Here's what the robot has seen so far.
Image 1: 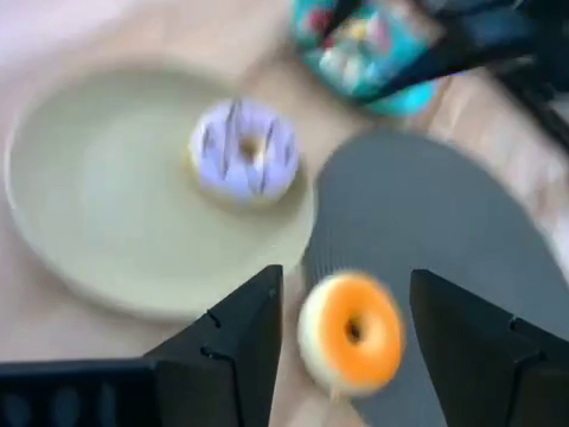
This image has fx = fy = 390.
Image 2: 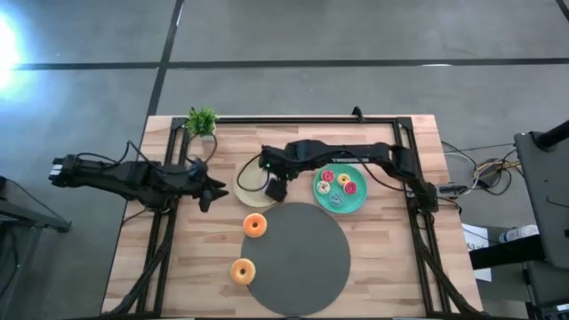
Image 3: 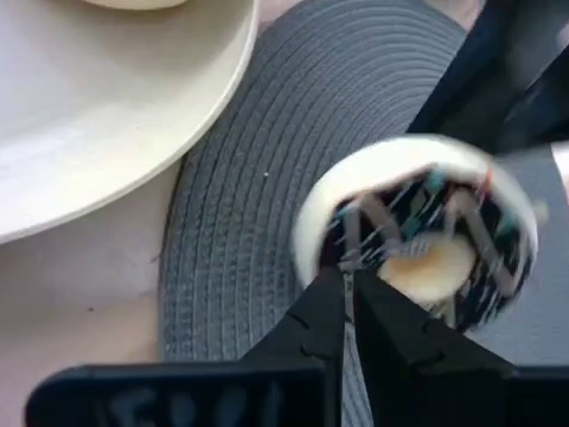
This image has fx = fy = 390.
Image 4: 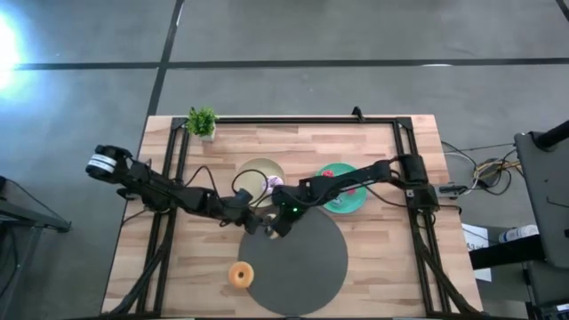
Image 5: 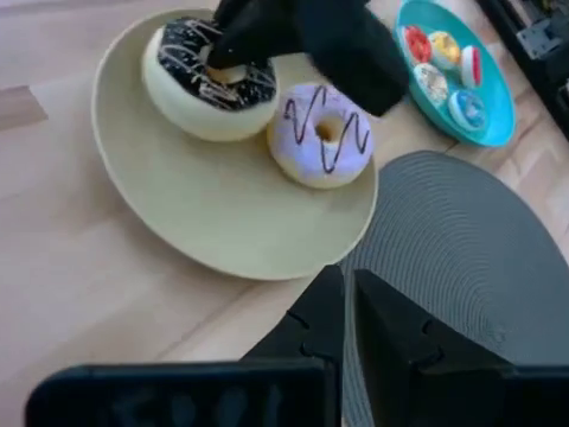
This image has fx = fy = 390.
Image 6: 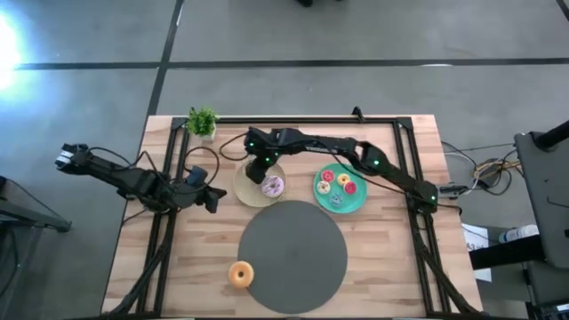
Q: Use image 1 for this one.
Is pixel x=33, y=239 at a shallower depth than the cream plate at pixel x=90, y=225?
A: yes
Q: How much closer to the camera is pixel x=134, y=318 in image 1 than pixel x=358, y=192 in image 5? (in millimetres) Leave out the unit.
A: 53
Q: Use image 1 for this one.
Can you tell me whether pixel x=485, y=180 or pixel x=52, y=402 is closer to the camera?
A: pixel x=52, y=402
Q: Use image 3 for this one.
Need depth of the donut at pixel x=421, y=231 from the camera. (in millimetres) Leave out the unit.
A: 120
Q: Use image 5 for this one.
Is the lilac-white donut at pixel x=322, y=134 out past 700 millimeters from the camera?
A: no
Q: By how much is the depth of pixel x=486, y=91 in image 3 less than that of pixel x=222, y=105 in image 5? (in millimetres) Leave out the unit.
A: 100
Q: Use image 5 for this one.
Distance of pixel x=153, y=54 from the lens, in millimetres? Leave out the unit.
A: 216
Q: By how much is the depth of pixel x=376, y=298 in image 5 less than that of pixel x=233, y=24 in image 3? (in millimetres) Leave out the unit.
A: 58
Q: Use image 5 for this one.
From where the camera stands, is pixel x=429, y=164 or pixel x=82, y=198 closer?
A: pixel x=82, y=198
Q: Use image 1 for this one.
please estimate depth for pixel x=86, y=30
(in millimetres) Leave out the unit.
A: 324
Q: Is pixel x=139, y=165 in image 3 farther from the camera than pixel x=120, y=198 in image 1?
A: no
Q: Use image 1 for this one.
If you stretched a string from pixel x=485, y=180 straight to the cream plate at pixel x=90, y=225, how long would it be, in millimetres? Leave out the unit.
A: 454
